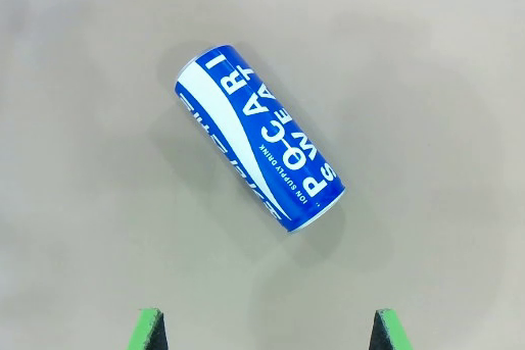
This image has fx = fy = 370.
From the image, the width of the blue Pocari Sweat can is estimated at 5.1 cm.
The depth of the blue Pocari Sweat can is 22.8 cm.
